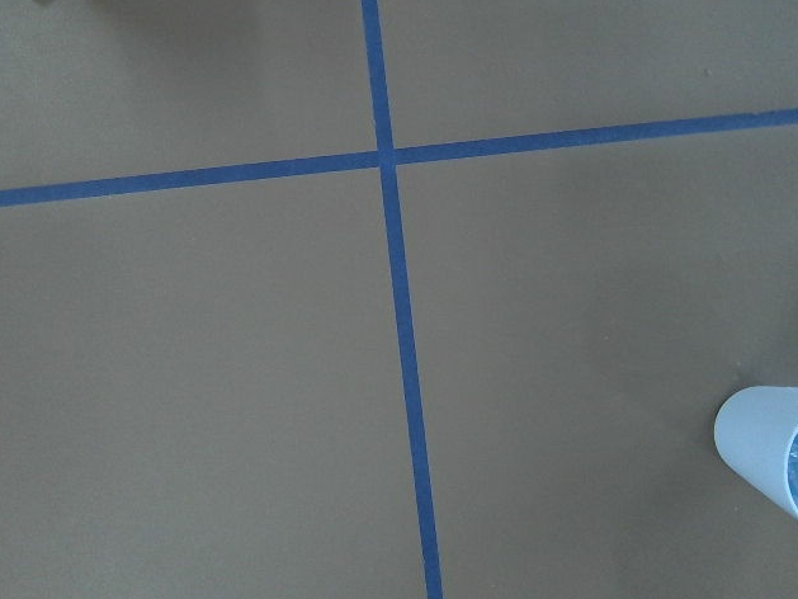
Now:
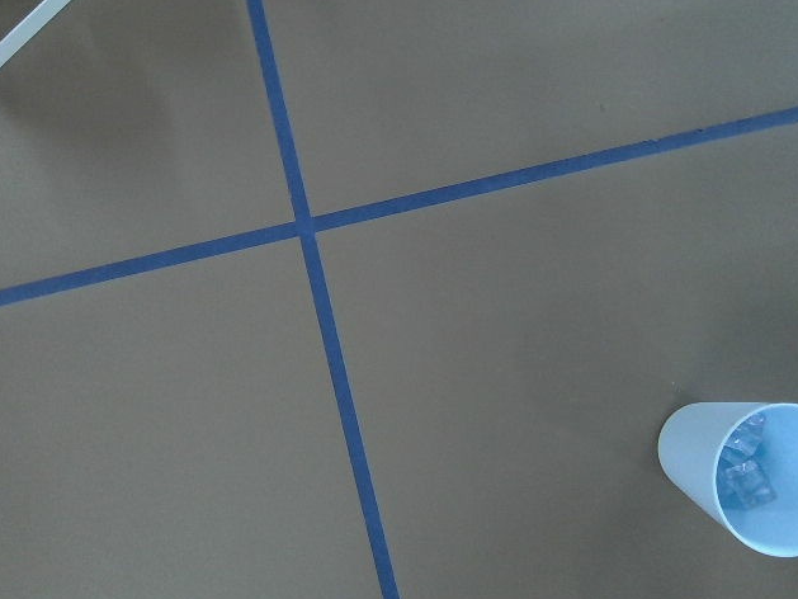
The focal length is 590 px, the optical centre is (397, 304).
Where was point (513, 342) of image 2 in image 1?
[582, 301]
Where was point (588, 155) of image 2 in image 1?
[684, 120]
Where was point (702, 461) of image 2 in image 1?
[770, 439]
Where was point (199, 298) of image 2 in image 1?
[271, 218]
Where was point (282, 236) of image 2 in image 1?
[362, 164]
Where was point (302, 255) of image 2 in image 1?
[380, 186]
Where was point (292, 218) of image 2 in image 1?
[374, 148]
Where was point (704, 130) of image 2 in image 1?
out of view
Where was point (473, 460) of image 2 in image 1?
[527, 414]
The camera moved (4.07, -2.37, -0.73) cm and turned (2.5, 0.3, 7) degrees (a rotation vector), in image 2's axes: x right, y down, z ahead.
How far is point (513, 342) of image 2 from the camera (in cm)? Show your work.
Same point in image 1: (582, 301)
Lens distortion: small
With the camera's turn undone = (582, 301) rotated by (-2.5, -0.3, -7) degrees = (578, 304)
Shift in x = 578 - 513 = 65 px
Pixels from centre = 578 - 397 = 181 px
Depth = (focal length * move right - pixels from centre * move ahead) / shift = (590 * 4.07 - 181 * (-0.73)) / 65 = (2401.3 - (-132.13)) / 65 = 2533.43 / 65 = 39.0 cm
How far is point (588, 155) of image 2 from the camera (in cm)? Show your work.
Same point in image 1: (684, 120)
Lens distortion: small
With the camera's turn undone = (684, 120) rotated by (-2.5, -0.3, -7) degrees = (654, 116)
Shift in x = 654 - 588 = 66 px
Pixels from centre = 654 - 397 = 257 px
Depth = (focal length * move right - pixels from centre * move ahead) / shift = (590 * 4.07 - 257 * (-0.73)) / 66 = (2401.3 - (-187.61)) / 66 = 2588.91 / 66 = 39.2 cm
